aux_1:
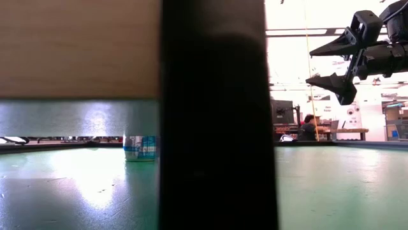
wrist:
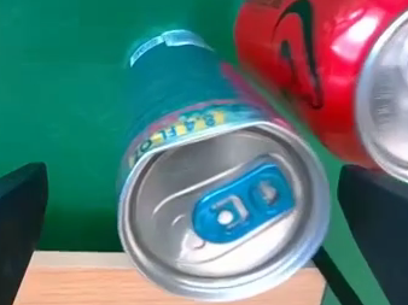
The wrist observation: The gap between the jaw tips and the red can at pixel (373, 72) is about 5.5 cm.
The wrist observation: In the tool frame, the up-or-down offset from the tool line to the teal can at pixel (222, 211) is 0.4 cm down.
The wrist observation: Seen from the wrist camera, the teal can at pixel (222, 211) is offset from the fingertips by 0.7 cm to the right.
